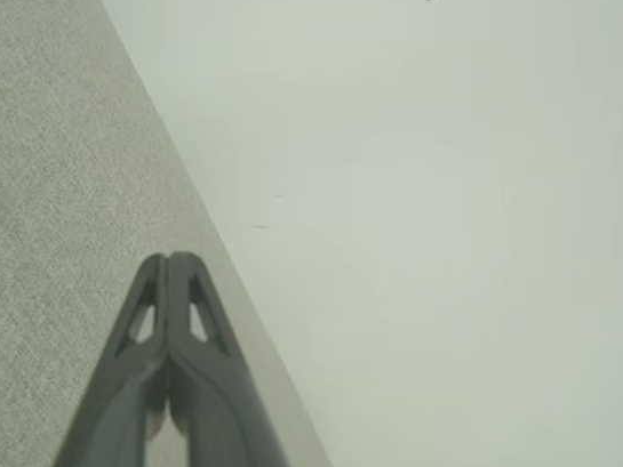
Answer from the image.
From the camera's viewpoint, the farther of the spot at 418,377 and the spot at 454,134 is the spot at 418,377.
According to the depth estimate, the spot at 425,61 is 633 mm from the camera.
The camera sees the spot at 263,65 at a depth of 607 mm.
